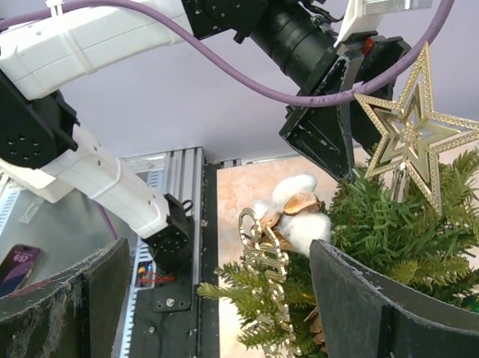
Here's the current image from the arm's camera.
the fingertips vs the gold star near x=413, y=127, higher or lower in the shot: lower
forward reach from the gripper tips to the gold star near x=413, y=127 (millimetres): 80
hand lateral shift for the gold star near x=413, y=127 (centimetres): right: 11
